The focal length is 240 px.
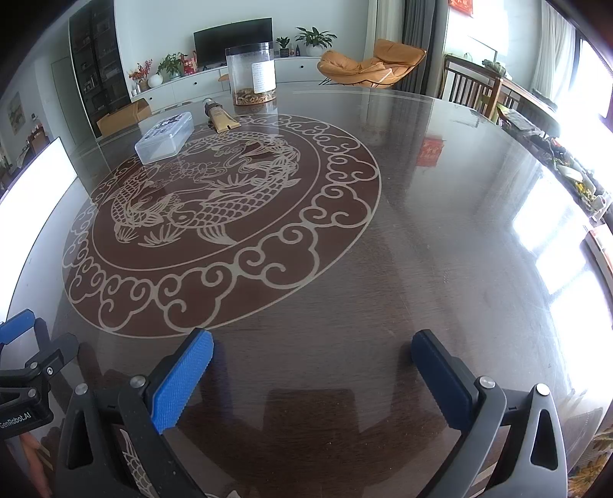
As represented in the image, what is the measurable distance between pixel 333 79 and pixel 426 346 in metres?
2.033

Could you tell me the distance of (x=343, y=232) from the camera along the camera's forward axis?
0.516 feet

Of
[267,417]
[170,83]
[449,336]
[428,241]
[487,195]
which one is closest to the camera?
[267,417]

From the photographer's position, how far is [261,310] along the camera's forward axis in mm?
125

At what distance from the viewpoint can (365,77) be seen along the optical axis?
1.307 m

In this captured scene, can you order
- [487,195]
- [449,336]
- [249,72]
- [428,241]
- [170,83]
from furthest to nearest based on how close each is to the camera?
[170,83] > [249,72] > [487,195] > [428,241] > [449,336]

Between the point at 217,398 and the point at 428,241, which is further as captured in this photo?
the point at 428,241

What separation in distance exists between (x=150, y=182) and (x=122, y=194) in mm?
41

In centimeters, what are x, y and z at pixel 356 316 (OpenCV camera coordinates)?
(2.5, 2.9, 12.3)

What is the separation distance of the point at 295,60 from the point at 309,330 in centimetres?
280.3

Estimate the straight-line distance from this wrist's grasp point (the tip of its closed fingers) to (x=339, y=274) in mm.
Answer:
34

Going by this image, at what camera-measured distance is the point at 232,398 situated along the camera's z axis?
9.6 centimetres

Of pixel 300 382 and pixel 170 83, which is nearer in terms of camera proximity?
pixel 300 382

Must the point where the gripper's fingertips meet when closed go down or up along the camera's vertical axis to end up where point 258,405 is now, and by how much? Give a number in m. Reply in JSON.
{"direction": "down", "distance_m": 0.032}

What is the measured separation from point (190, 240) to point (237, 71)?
341mm

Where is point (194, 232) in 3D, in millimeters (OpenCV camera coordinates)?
(-85, -22, 159)

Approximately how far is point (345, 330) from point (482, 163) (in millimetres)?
302

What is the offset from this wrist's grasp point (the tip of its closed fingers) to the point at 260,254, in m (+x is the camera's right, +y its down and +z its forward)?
(-0.033, -0.041, 0.018)

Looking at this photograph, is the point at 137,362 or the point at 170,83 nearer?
the point at 137,362

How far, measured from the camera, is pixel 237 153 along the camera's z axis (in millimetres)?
227

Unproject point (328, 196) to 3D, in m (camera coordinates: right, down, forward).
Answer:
(0.014, -0.052, 0.180)

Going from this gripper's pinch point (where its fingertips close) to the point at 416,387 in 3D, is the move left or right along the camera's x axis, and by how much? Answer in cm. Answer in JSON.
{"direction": "right", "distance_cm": 5.2}

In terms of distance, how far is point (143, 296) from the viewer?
12.7 cm

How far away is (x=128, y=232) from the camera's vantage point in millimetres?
162

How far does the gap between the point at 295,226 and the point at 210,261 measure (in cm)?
6.2

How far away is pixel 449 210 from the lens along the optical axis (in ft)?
0.574

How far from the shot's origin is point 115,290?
0.128 m
